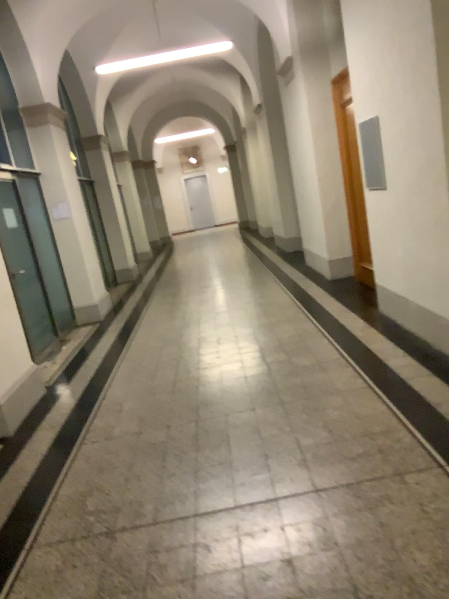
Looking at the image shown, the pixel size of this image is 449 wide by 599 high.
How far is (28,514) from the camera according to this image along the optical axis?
265cm

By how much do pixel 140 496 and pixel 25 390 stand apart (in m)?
1.99

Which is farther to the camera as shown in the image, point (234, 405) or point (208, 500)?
point (234, 405)

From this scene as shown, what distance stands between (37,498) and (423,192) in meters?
3.16

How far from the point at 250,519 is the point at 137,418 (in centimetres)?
152

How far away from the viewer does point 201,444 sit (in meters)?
3.01

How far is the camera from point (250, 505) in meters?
2.35

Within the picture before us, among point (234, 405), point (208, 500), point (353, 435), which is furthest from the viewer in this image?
point (234, 405)

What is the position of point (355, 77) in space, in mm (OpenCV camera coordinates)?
(1185, -1934, 4391)

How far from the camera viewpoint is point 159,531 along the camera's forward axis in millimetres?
2295

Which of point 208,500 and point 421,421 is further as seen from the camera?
point 421,421

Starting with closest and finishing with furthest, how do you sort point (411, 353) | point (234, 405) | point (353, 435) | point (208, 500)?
point (208, 500) < point (353, 435) < point (234, 405) < point (411, 353)

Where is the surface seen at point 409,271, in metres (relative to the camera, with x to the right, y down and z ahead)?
(1.50, -0.17, 3.95)

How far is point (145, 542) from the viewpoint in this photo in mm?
2234

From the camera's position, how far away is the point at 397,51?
3.44 m

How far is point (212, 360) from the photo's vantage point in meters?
4.47

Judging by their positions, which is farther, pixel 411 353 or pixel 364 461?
pixel 411 353

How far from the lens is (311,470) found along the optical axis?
2.53 metres

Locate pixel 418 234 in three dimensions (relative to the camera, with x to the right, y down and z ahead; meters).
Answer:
(1.45, -0.44, 3.63)

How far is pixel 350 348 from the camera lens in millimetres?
4070

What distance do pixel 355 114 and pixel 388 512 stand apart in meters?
3.64

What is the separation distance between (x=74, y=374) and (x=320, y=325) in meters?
2.45

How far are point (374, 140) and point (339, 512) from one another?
315cm
